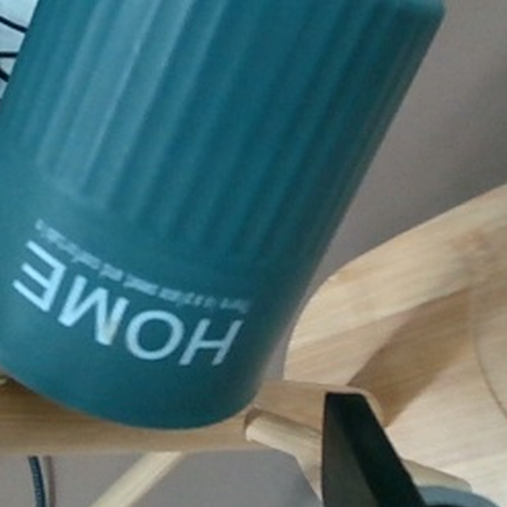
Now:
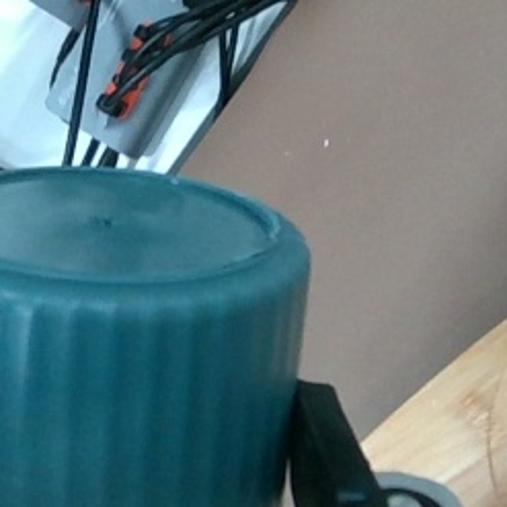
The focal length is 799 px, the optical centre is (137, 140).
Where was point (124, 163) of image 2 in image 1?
hidden
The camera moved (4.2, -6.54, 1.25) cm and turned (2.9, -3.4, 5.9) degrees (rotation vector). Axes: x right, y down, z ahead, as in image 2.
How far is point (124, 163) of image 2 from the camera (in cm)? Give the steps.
In image 1: hidden, so can't triangulate
Estimated depth ≈ 48.9 cm
